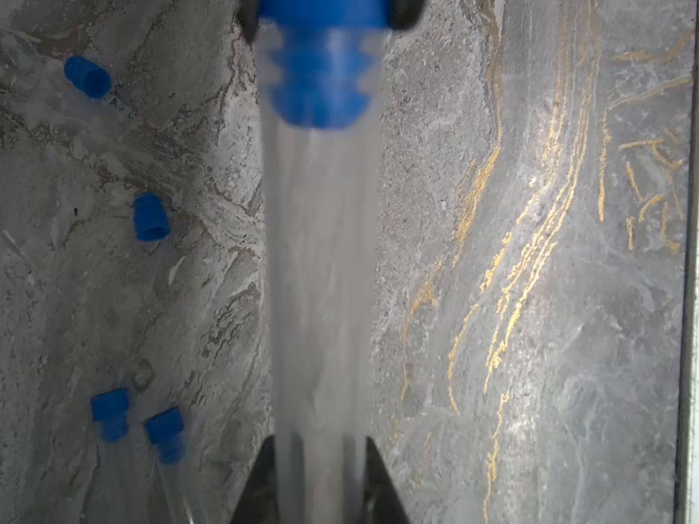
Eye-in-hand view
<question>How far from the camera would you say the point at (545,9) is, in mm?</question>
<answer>About 210 mm.</answer>
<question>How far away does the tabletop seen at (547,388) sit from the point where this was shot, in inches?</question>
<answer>I'd estimate 8.0 in.</answer>
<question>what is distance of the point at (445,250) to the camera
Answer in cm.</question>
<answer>Looks like 20.6 cm.</answer>
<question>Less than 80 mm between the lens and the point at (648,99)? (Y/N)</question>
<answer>N</answer>
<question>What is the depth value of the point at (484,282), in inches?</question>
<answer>Roughly 8.1 in.</answer>
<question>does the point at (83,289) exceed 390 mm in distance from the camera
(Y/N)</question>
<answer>N</answer>
